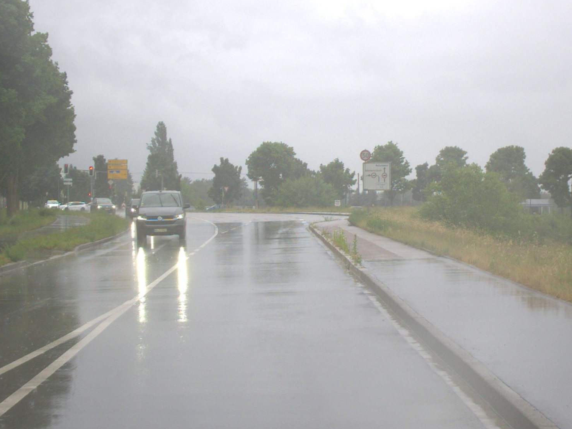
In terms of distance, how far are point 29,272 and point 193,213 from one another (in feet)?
66.9

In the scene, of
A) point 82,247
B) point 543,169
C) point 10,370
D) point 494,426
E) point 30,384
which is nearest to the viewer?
point 494,426

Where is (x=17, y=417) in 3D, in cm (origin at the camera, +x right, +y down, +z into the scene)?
(-185, 139, 913)

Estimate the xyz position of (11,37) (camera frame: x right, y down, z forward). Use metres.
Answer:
(-10.28, -6.61, 49.66)

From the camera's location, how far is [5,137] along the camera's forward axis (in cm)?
6416

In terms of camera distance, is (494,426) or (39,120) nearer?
(494,426)

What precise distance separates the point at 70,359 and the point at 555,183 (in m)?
5.13

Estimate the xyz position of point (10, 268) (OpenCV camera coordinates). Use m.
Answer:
(-6.03, 1.17, 28.97)

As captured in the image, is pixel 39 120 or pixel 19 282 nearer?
pixel 19 282

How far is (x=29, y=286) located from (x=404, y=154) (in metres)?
41.6

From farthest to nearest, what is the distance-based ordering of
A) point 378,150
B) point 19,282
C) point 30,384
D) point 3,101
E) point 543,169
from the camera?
point 378,150
point 3,101
point 19,282
point 543,169
point 30,384

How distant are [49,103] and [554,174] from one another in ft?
159

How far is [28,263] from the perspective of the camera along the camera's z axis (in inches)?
1217

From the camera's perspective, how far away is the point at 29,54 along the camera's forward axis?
50.3 metres

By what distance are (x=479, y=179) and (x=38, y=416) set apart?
170 feet

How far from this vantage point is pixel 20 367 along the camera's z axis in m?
11.9

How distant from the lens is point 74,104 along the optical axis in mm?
71369

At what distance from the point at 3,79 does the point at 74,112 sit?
916 inches

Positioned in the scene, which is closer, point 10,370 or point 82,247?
point 10,370

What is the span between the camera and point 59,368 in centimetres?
1182

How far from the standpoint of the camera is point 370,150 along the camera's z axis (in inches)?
2799

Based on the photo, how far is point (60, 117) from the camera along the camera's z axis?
70.8 meters

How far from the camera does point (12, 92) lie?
49299mm
